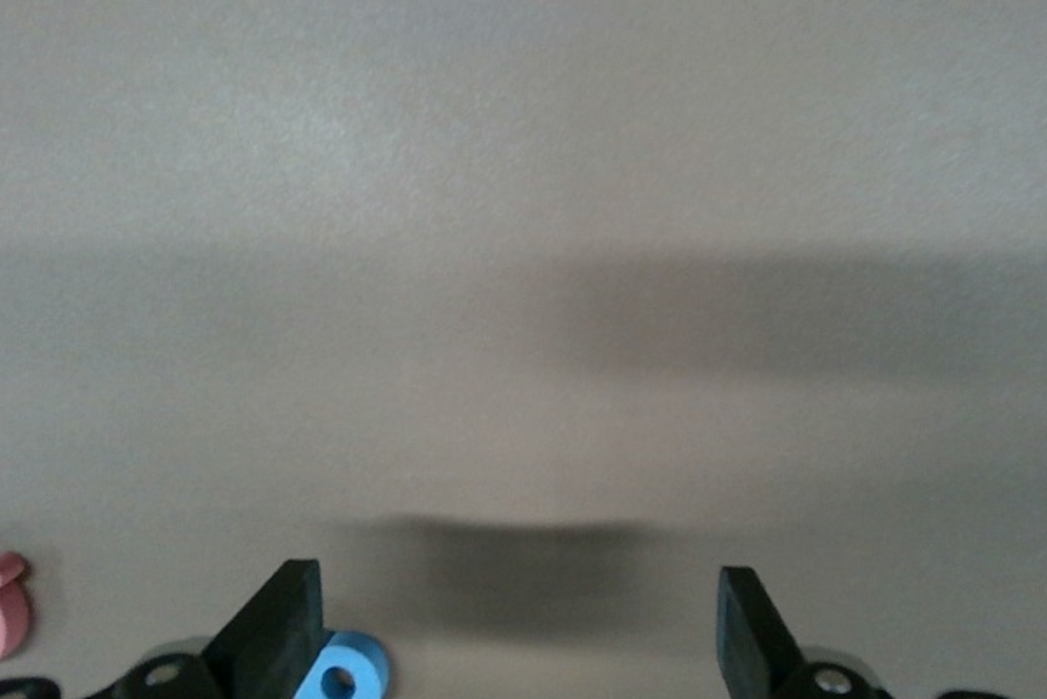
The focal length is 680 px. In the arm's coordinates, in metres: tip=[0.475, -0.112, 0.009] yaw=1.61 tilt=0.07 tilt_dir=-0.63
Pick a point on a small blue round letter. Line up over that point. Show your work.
Small blue round letter: at (342, 694)
Going straight down, the gripper lands at: (527, 564)
Offset right in the picture ~ -0.054 m
Offset up in the picture ~ -0.038 m
Picture right, in the arm's axes = (cos(yaw), sin(yaw)) = (cos(1.61), sin(1.61)) = (-0.039, 0.999)
Picture up, in the arm's axes = (-sin(yaw), cos(yaw)) = (-0.999, -0.039)
Move = offset right * picture right + offset up * picture up = -0.054 * (-0.039, 0.999) + (-0.038) * (-0.999, -0.039) = (0.040, -0.052) m
New position = tip + move = (0.475, -0.112) + (0.040, -0.052) = (0.515, -0.164) m
Length of the move = sqrt(0.040**2 + (-0.052)**2) = 0.066 m
Lined up to begin with (within 0.02 m)? 0.066 >= 0.02, so no
